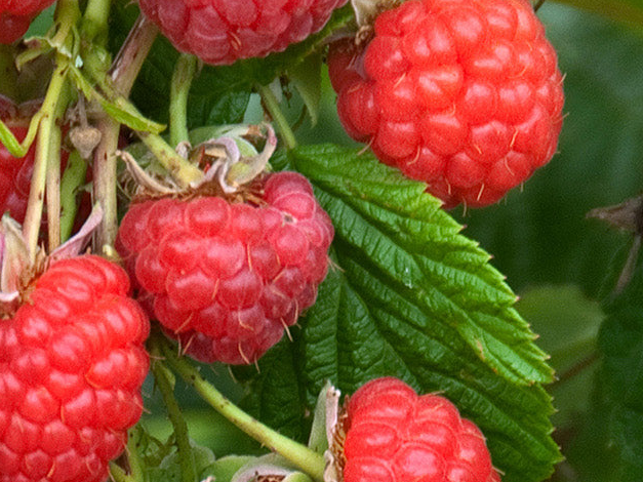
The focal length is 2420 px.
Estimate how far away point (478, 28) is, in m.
0.19
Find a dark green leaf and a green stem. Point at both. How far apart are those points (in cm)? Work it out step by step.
Dark green leaf: pixel (412, 315), depth ≈ 19.9 cm
Green stem: pixel (249, 422), depth ≈ 18.8 cm
Gap in the image plane ≈ 1.7 cm
Depth gap = 19.9 − 18.8 = 1.1 cm
Distance = √(gap in the image plane² + depth gap²) = √(1.7² + 1.1²) = 2.0 cm
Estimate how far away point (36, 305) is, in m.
0.18
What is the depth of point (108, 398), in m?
0.18
